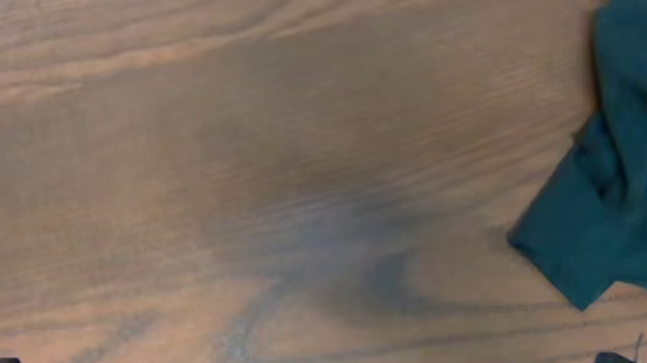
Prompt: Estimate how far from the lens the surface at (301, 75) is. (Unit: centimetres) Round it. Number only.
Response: 40

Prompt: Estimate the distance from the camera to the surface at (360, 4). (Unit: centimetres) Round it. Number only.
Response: 42

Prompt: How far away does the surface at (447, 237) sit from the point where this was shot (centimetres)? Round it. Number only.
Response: 34

